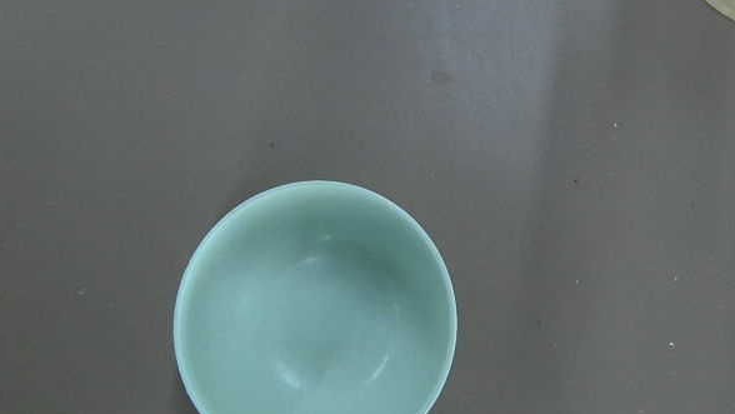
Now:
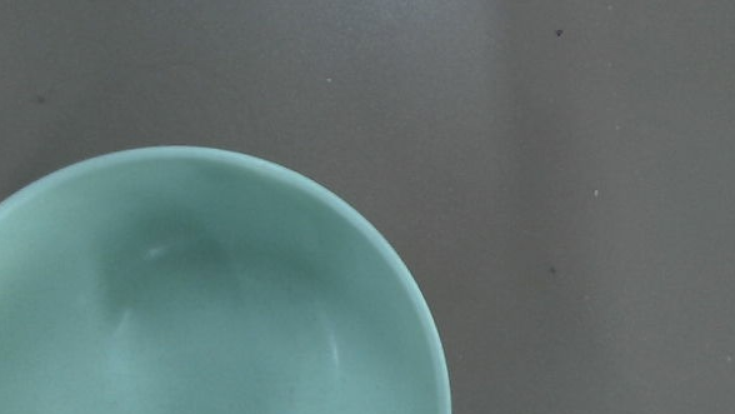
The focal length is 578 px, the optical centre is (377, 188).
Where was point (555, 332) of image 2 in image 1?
[531, 360]
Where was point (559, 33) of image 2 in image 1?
[576, 181]
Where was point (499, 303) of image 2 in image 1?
[500, 331]
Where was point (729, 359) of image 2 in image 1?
[640, 412]
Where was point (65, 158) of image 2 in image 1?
[276, 179]
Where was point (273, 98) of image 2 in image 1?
[397, 176]
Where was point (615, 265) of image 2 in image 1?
[578, 330]
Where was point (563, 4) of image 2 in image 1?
[582, 164]
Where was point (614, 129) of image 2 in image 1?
[597, 246]
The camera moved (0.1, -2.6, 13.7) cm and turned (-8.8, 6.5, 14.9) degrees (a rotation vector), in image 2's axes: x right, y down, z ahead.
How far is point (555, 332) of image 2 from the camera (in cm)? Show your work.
In image 1: (531, 360)
Lens distortion: small
With the camera's turn undone = (531, 360) rotated by (8.8, -6.5, -14.9) degrees = (485, 230)
Parallax in y = 230 - 332 = -102 px
Pixels from centre = 230 - 188 = 42 px
Depth = (focal length * move down - pixels from centre * move ahead) / parallax = (578 * (-2.6) - 42 * 13.7) / (-102) = (-1502.8 - 575.4) / (-102) = -2078.2 / (-102) = 20.4 cm
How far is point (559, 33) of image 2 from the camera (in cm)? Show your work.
In image 1: (576, 181)
Lens distortion: small
With the camera's turn undone = (576, 181) rotated by (8.8, -6.5, -14.9) degrees = (489, 52)
Parallax in x = 489 - 559 = -70 px
Pixels from centre = 489 - 377 = 112 px
Depth = (focal length * move right - pixels from centre * move ahead) / parallax = (578 * 0.1 - 112 * 13.7) / (-70) = (57.8 - 1534.4) / (-70) = -1476.6 / (-70) = 21.1 cm
